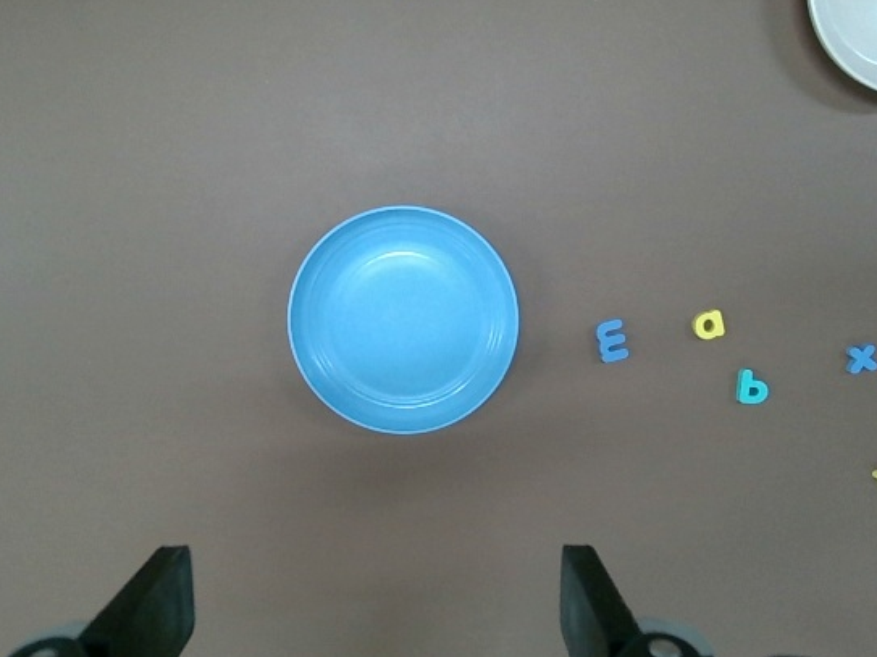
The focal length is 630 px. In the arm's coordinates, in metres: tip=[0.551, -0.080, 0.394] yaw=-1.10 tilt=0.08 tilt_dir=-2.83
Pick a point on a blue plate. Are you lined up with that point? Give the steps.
Blue plate: at (404, 320)
Spot straight below the gripper: (413, 317)
Error right in the picture: about -0.008 m
Error up in the picture: about -0.003 m
Picture right, in the arm's axes = (cos(yaw), sin(yaw)) = (cos(-1.10), sin(-1.10)) = (0.454, -0.891)
Picture up, in the arm's axes = (-sin(yaw), cos(yaw)) = (0.891, 0.454)
Move = error right * picture right + error up * picture up = -0.008 * (0.454, -0.891) + (-0.003) * (0.891, 0.454) = (-0.006, 0.006) m
Target = tip + move = (0.551, -0.080) + (-0.006, 0.006) = (0.545, -0.074) m
Distance to move = sqrt((-0.006)^2 + 0.006^2) = 0.008 m
Lined up (within 0.02 m)? 0.008 < 0.02, so yes
